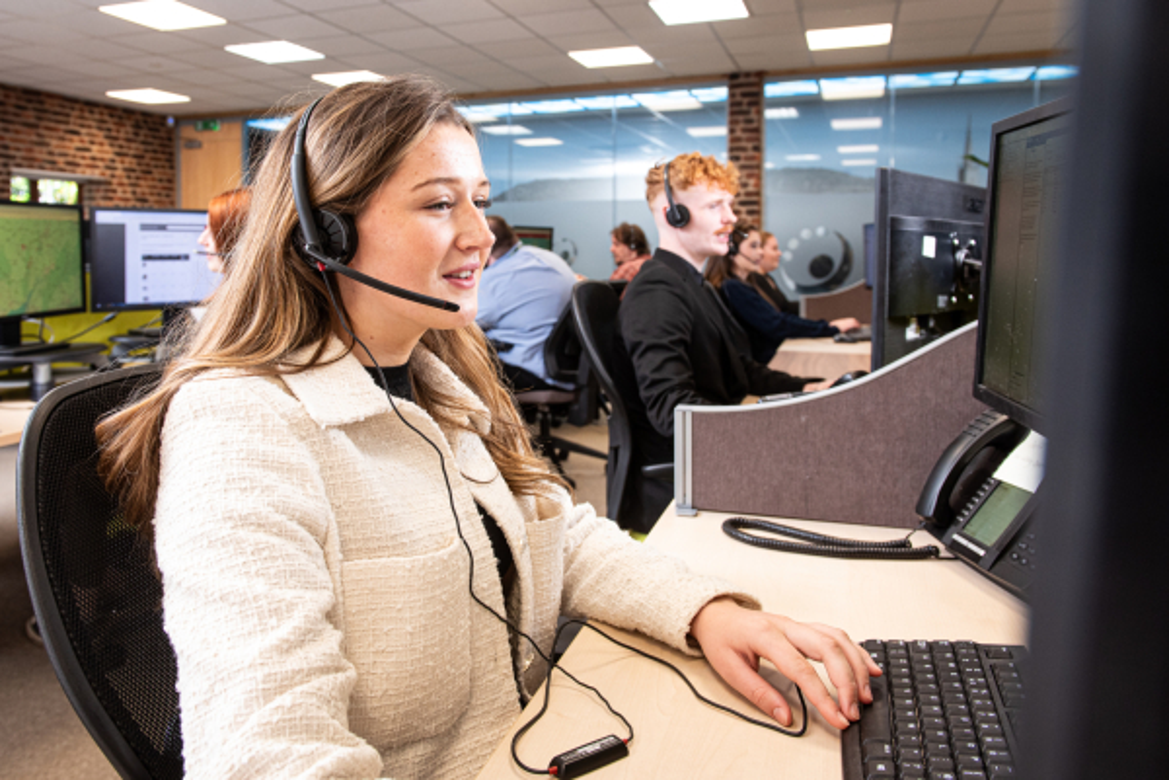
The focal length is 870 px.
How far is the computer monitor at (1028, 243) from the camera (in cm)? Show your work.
Opposite edges: (1032, 109), (1005, 413)
Actual size parallel to the image plane ≈ 36.9 cm
Size in the image = √((1032 - 1005)² + (413 - 109)²) = 305 px
Distance from the camera = focal length · actual size / size in the image = 870 · 36.9 / 305 = 105.3 cm
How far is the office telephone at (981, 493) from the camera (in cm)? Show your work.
Opposite edges: (992, 411), (992, 580)
Actual size parallel to the image plane ≈ 21.7 cm
Size in the image = 580 - 411 = 169 px
Distance from the camera = focal length · actual size / size in the image = 870 · 21.7 / 169 = 111.7 cm
